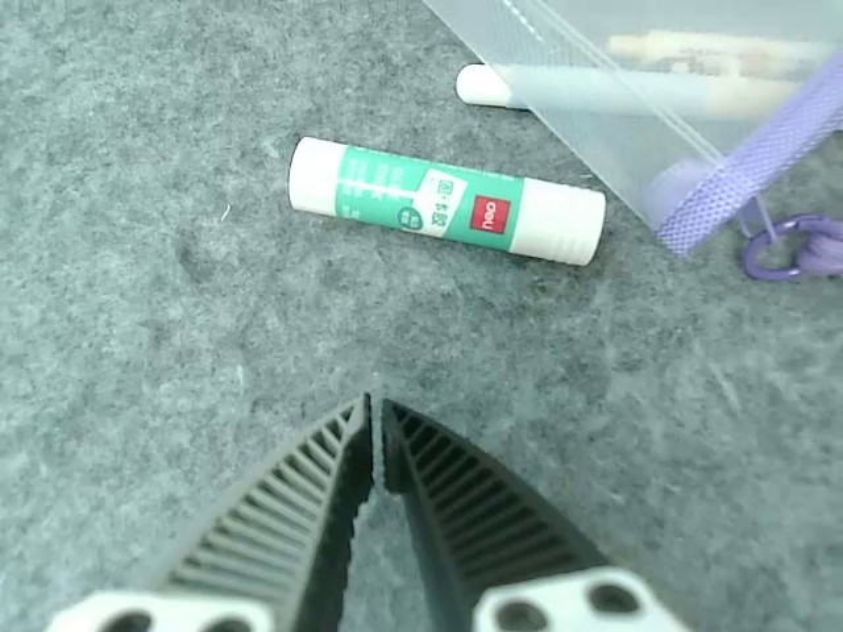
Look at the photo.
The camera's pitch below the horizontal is 72 deg.
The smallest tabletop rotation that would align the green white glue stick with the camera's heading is 78 deg.
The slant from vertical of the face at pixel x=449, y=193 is 74 deg.
